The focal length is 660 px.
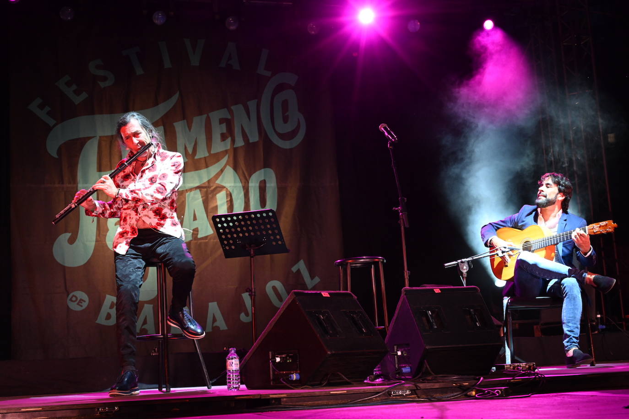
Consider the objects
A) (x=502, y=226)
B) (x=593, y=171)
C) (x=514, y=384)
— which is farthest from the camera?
(x=593, y=171)

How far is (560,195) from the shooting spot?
519 centimetres

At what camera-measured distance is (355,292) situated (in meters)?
6.32

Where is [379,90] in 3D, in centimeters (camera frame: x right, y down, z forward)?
(66, -121, 670)

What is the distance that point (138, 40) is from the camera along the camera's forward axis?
611 cm

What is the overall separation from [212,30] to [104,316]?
283cm

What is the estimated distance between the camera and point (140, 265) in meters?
3.91

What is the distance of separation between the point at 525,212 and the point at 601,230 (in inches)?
27.2

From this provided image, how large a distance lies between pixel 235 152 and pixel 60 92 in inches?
64.3

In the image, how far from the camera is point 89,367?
4.62m

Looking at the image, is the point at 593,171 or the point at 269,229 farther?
the point at 593,171

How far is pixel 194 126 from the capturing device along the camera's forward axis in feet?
20.2

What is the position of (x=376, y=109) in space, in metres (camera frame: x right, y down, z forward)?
(0.63, -1.01, 6.66)

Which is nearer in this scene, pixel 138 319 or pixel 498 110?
pixel 138 319

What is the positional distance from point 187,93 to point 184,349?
7.72 ft

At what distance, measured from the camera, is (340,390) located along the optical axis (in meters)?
3.33

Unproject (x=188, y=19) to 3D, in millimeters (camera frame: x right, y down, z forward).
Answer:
(-1194, -1802, 6270)

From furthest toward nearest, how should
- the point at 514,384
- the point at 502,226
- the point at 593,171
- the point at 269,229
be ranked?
the point at 593,171 > the point at 502,226 > the point at 269,229 > the point at 514,384

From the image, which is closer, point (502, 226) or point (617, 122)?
point (502, 226)

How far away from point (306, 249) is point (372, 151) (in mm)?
1225

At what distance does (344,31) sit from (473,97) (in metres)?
1.48

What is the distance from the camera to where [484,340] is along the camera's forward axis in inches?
150

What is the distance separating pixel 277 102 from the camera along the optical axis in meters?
6.40
